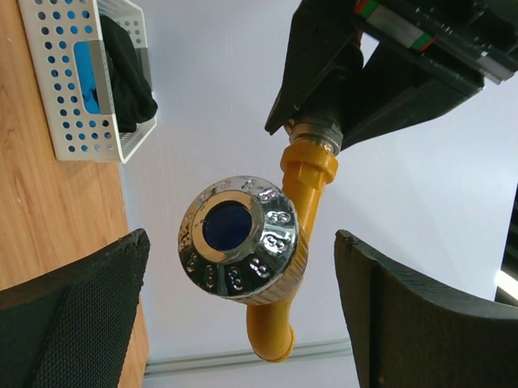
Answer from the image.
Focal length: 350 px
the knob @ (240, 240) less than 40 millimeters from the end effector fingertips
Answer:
Nope
